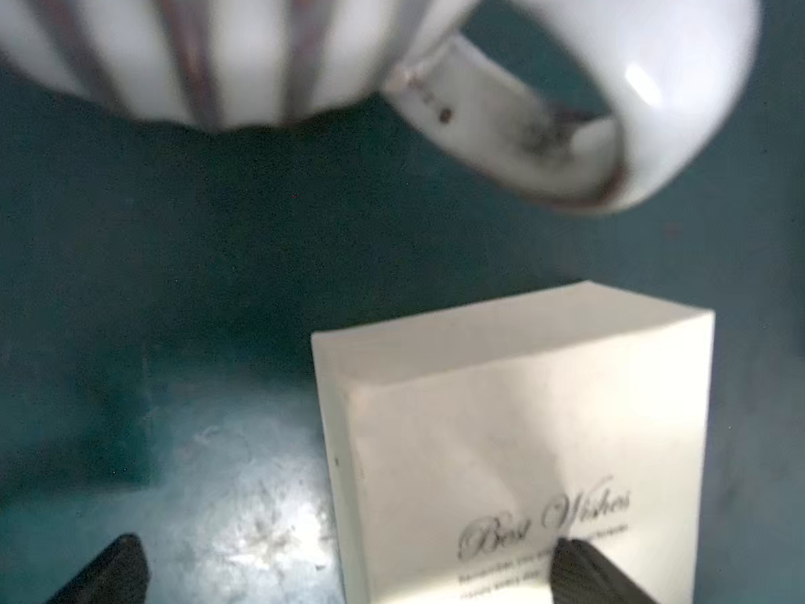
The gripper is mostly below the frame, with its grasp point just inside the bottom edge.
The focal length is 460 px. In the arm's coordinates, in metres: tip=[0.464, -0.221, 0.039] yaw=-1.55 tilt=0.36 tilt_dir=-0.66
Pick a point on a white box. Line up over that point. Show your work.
White box: pixel (517, 480)
Going straight down, the gripper lands at: (355, 570)
Offset right in the picture ≈ 0.029 m
Offset up in the picture ≈ 0.021 m
Picture right, in the arm's axes = (cos(yaw), sin(yaw)) = (cos(-1.55), sin(-1.55)) = (0.021, -1.000)
Picture up, in the arm's axes = (-sin(yaw), cos(yaw)) = (1.000, 0.021)
Move = offset right × picture right + offset up × picture up = 0.029 × (0.021, -1.000) + 0.021 × (1.000, 0.021) = (0.022, -0.029) m
New position = tip + move = (0.464, -0.221) + (0.022, -0.029) = (0.486, -0.250) m
Length of the move = √(0.022² + (-0.029)²) = 0.036 m
Lined up to begin with (within 0.02 m)? 0.036 ≥ 0.02, so no
